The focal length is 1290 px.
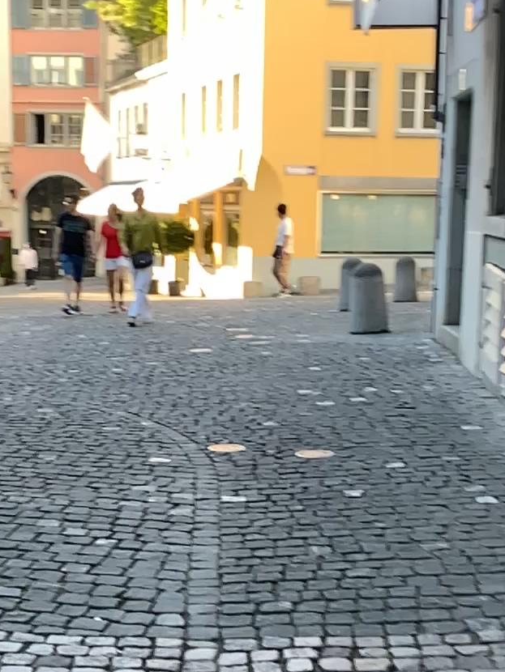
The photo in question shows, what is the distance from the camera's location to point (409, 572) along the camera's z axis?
4.30 metres

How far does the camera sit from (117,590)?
4133 millimetres

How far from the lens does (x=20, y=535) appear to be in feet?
15.4

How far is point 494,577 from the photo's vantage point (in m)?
4.21
